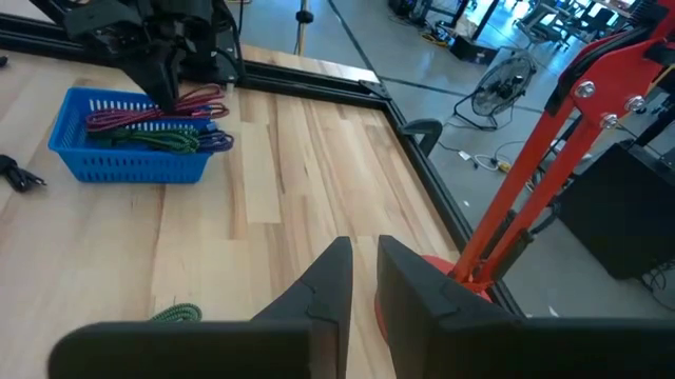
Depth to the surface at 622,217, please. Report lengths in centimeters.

About 197.8 cm

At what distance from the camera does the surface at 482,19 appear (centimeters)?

About 433.9 cm

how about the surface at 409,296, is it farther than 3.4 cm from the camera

Yes

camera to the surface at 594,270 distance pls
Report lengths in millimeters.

About 2008 mm

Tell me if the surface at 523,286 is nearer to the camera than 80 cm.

No

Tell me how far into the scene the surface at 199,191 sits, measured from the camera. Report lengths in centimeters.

About 41.9 cm

